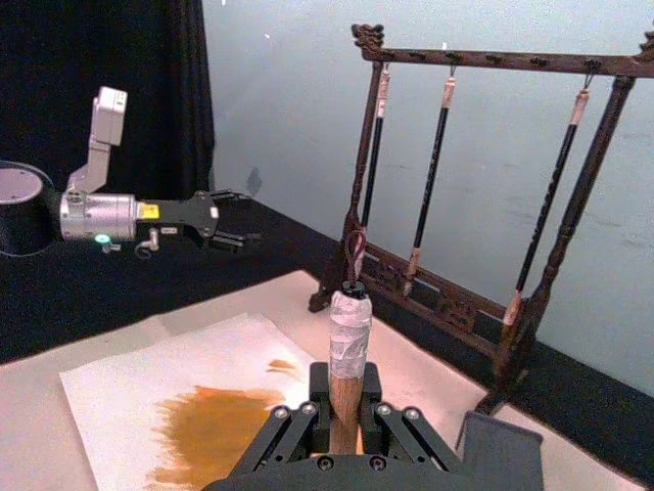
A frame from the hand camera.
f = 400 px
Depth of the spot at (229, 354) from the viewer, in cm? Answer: 47cm, roughly.
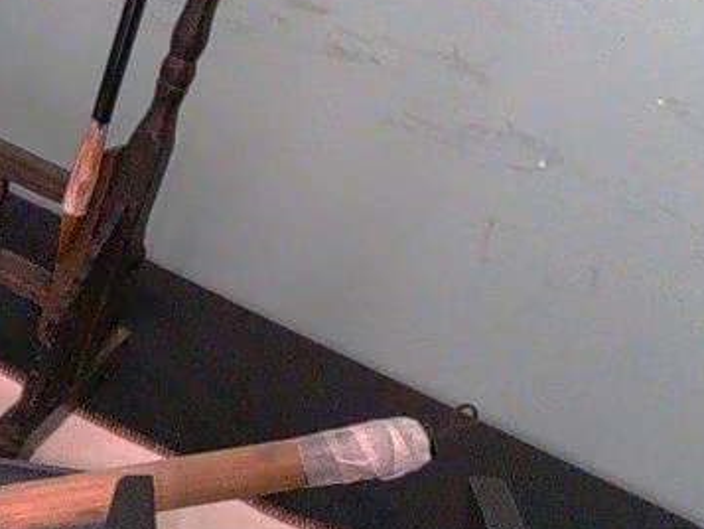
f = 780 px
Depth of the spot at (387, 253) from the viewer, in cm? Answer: 46cm, roughly.
